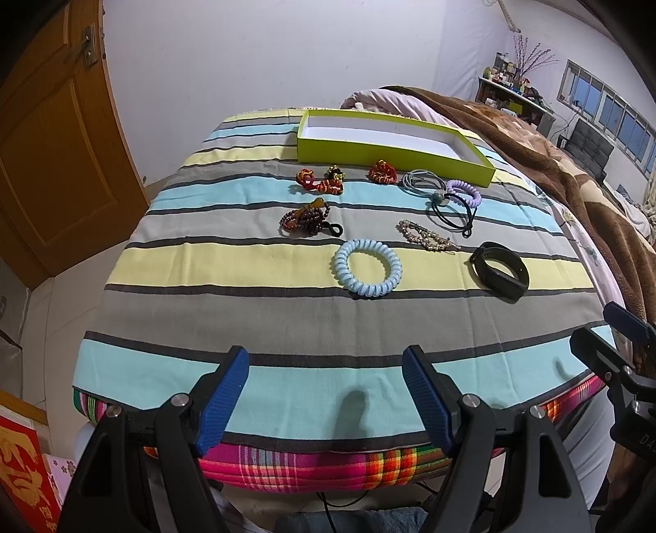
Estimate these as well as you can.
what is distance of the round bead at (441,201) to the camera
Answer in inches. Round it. 10
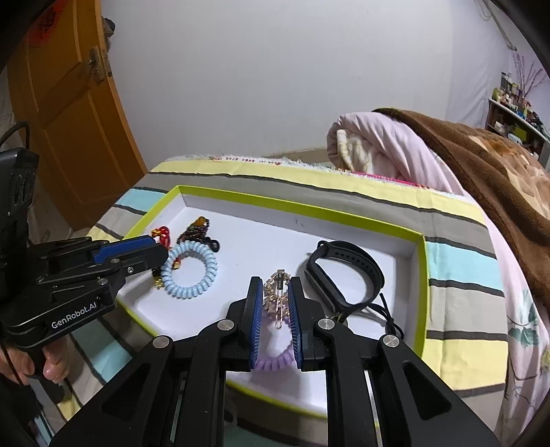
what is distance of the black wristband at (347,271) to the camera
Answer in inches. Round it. 7
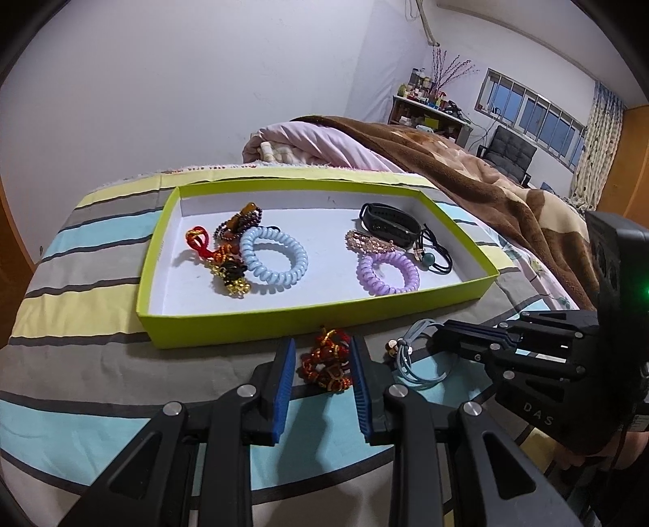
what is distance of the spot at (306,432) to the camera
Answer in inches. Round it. 4
